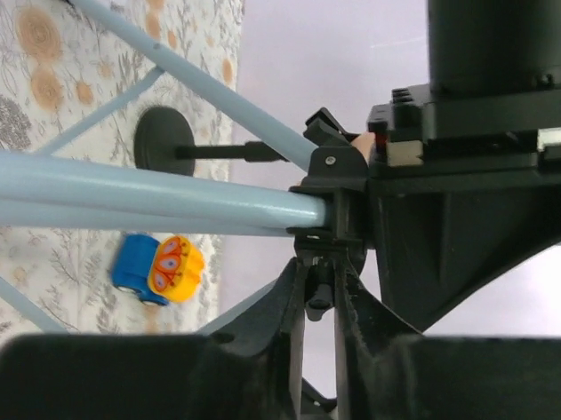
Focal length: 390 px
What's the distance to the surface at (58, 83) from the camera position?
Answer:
Close to 339 mm.
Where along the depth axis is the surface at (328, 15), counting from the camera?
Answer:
It's roughly 654 mm from the lens.
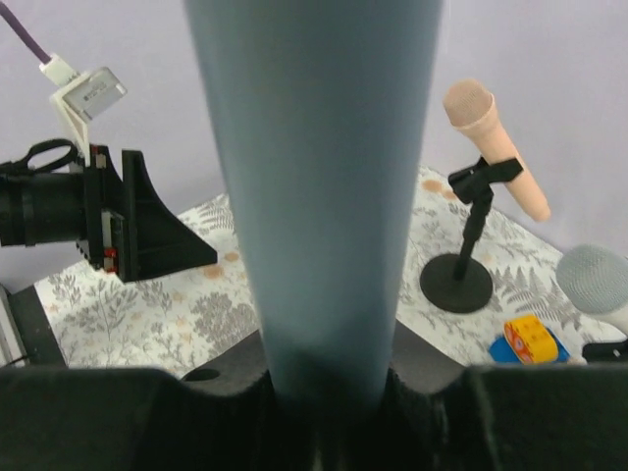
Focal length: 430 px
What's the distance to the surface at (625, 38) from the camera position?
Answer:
Close to 482 mm.
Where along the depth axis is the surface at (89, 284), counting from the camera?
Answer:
It's roughly 677 mm from the lens.
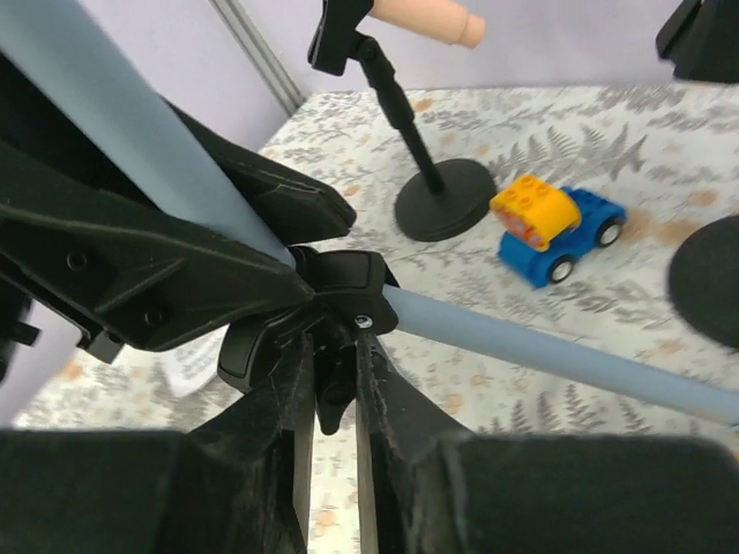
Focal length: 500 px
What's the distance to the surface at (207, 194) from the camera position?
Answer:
Close to 125 mm.
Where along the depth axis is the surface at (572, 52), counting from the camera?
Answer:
It's roughly 541 mm from the lens.
